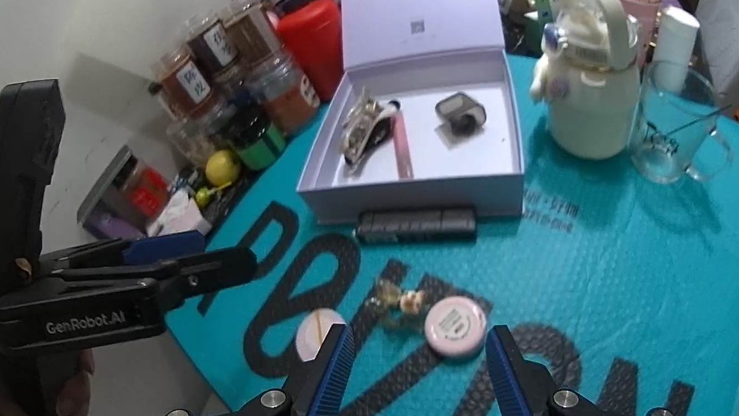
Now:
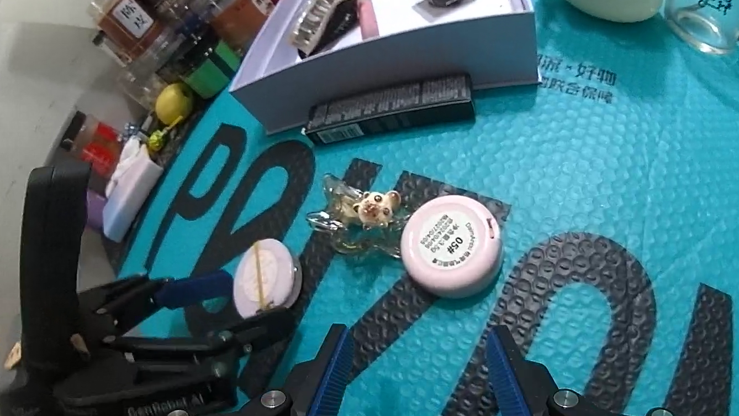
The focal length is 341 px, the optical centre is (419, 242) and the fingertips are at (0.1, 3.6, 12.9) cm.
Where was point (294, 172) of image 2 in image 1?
[343, 260]
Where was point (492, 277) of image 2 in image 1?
[479, 348]
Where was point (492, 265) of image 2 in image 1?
[480, 341]
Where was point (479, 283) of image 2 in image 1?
[471, 351]
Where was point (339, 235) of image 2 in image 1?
[380, 313]
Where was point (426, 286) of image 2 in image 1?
[438, 351]
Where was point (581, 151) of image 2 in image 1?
[544, 268]
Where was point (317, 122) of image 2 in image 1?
[365, 228]
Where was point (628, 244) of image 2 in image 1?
[566, 331]
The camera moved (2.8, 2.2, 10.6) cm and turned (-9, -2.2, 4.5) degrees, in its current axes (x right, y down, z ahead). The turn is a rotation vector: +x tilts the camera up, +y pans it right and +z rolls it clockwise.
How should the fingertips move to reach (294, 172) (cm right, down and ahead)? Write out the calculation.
Same point in image 1: (343, 260)
Lens distortion: too large to triangulate
Depth by eye ~ 23.5 cm
Right of the camera ~ -9.2 cm
Down from the camera ~ -5.1 cm
From the fingertips = (right, down, depth) - fingertips = (-9.2, -5.1, 23.5) - (0.1, 3.6, 12.9) = (-9.3, -8.7, 10.6) cm
Would closing now pinch that exact spot? no
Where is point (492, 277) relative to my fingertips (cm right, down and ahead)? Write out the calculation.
Same point in image 1: (479, 348)
Lens distortion: too large to triangulate
Depth by eye ~ 15.9 cm
Right of the camera = (x - centre x) * depth / focal length = (492 - 419) * 15.9 / 341 = 3.4 cm
Down from the camera = (y - centre y) * depth / focal length = (277 - 242) * 15.9 / 341 = 1.6 cm
From the fingertips = (right, down, depth) - fingertips = (3.4, 1.6, 15.9) - (0.1, 3.6, 12.9) = (3.3, -2.0, 3.0) cm
Would closing now pinch that exact spot? no
